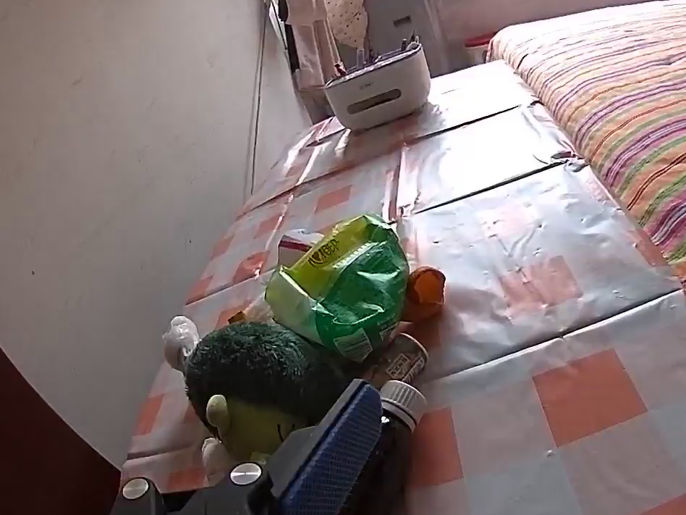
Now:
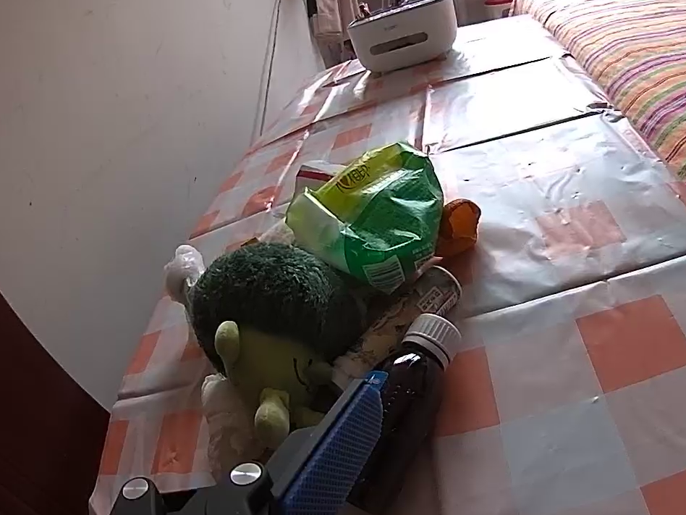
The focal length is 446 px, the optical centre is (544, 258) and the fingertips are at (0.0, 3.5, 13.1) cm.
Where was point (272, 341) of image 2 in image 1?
[257, 411]
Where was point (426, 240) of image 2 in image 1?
[390, 311]
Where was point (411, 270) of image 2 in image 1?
[378, 340]
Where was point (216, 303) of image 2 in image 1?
[207, 376]
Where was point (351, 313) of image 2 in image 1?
[328, 379]
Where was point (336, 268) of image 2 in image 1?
[311, 341]
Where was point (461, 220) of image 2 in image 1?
[427, 286]
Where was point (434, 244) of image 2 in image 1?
[399, 314]
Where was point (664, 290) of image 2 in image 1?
[618, 343]
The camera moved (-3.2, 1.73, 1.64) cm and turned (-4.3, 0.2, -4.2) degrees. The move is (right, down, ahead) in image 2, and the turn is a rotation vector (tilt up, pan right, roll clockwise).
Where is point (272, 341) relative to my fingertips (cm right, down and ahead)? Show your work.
In image 1: (257, 411)
Lens distortion: too large to triangulate
Depth by eye ≈ 20.1 cm
Right of the camera ≈ -14.4 cm
Down from the camera ≈ 4.4 cm
Offset = (right, down, depth) − fingertips = (-14.4, 4.4, 20.1) − (0.0, 3.5, 13.1) = (-14.4, 0.9, 7.0) cm
Between the fingers? no
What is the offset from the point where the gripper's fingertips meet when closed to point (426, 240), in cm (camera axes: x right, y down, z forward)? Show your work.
In image 1: (390, 311)
Lens distortion: too large to triangulate
Depth by eye ≈ 26.9 cm
Right of the camera ≈ -7.3 cm
Down from the camera ≈ -1.1 cm
Offset = (right, down, depth) − fingertips = (-7.3, -1.1, 26.9) − (0.0, 3.5, 13.1) = (-7.3, -4.6, 13.8) cm
Between the fingers? no
